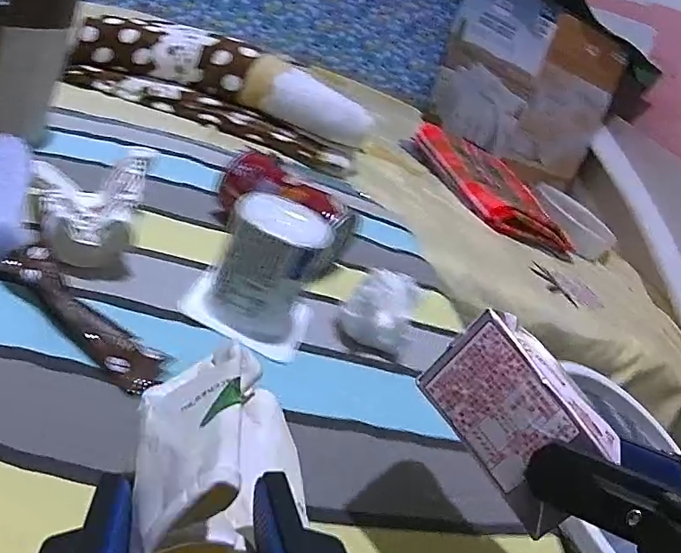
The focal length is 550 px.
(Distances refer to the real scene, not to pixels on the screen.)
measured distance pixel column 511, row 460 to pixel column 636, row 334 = 90.9 centimeters
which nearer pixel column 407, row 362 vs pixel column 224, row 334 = pixel column 224, row 334
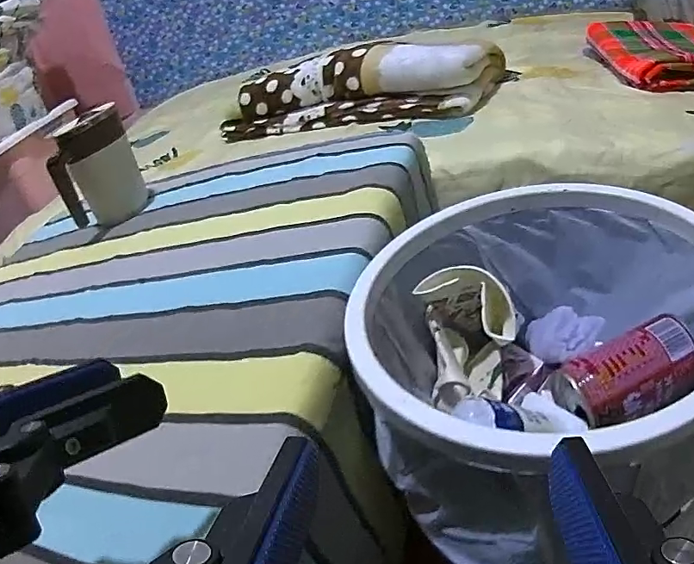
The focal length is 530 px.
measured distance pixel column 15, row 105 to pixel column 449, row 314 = 138.1 centimeters
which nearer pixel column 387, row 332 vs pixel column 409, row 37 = pixel column 387, row 332
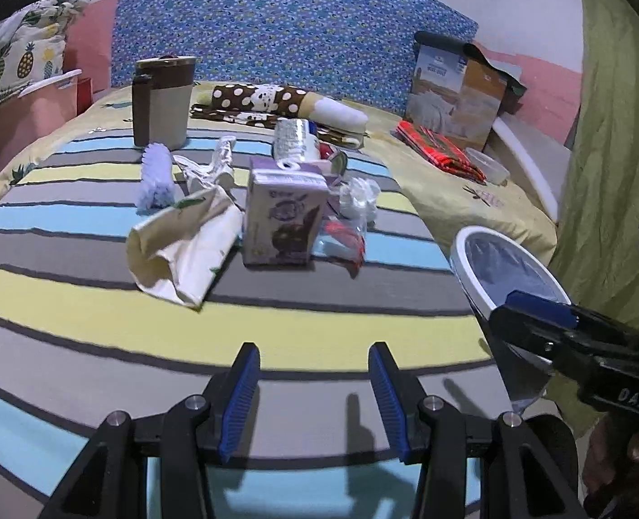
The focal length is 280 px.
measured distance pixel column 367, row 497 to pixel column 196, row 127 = 76.6 centimeters
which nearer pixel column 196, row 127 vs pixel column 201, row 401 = pixel column 201, row 401
